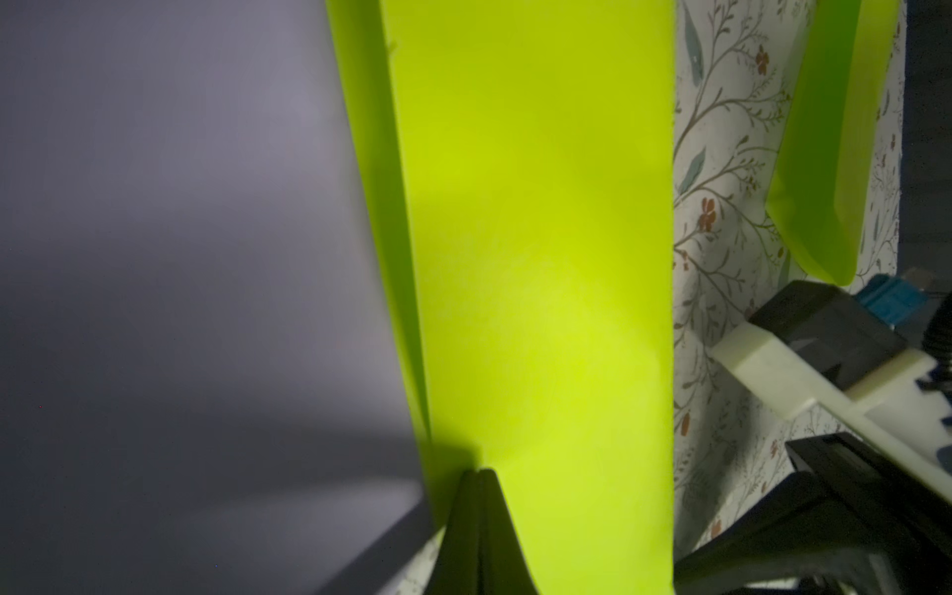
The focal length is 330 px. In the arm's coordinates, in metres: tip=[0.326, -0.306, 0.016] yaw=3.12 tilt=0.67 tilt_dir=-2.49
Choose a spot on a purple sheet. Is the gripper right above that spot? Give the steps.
Purple sheet: pixel (180, 232)
Going straight down, the gripper lands at: (474, 483)
Offset right in the picture: about -0.061 m
Offset up in the picture: about 0.064 m
Picture right, in the arm's axes = (cos(yaw), sin(yaw)) = (cos(3.12), sin(3.12)) = (-1.000, 0.022)
Picture up, in the arm's axes = (-sin(yaw), cos(yaw)) = (-0.022, -1.000)
Move = offset right * picture right + offset up * picture up = -0.061 * (-1.000, 0.022) + 0.064 * (-0.022, -1.000) = (0.060, -0.065) m
Goal = tip + move = (0.326, -0.306) + (0.060, -0.065) = (0.386, -0.371) m
Length of the move = sqrt(0.060^2 + (-0.065)^2) = 0.088 m
Lined up (within 0.02 m)? 0.088 >= 0.02, so no
